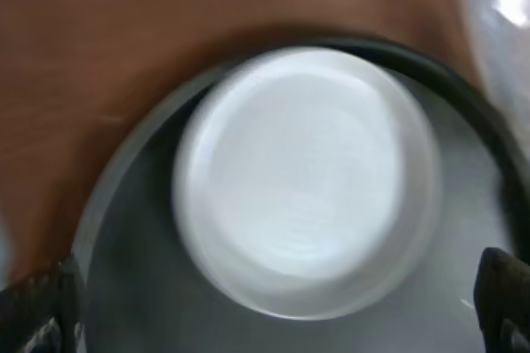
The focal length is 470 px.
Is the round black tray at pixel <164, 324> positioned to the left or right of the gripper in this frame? left
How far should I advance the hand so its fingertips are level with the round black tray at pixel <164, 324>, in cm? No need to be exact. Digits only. 15
